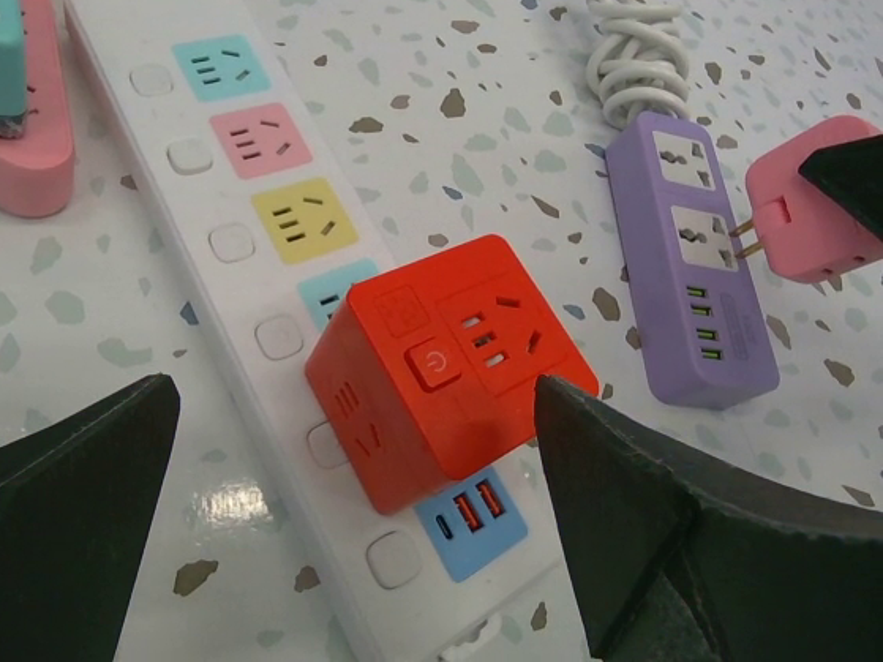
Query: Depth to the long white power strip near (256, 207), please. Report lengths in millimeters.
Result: 241 millimeters, roughly.
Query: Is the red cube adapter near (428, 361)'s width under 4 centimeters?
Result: no
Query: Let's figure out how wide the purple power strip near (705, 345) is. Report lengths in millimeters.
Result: The purple power strip near (705, 345): about 55 millimeters.
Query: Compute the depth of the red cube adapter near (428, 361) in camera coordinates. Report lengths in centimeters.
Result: Approximately 16.3 centimeters.
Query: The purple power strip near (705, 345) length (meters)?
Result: 0.160 meters end to end.
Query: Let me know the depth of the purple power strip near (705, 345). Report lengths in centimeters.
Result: Estimated at 27.6 centimeters.
